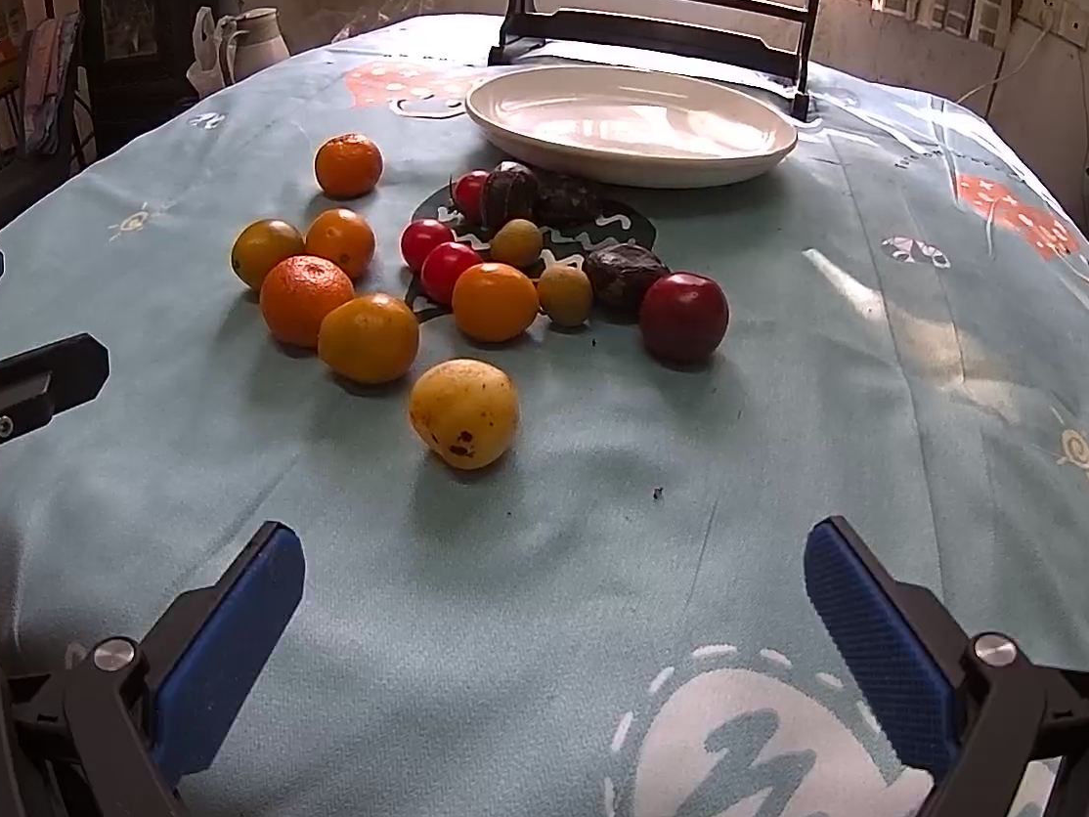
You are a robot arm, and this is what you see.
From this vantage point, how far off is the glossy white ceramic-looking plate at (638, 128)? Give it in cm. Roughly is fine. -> Around 46 centimetres
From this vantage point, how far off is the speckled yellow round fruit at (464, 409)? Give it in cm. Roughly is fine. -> Around 20 centimetres
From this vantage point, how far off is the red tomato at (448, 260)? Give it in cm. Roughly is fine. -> Around 28 centimetres
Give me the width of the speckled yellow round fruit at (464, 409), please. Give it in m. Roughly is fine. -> Around 0.04 metres
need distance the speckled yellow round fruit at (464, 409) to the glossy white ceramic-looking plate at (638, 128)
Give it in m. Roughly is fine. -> Around 0.35 metres
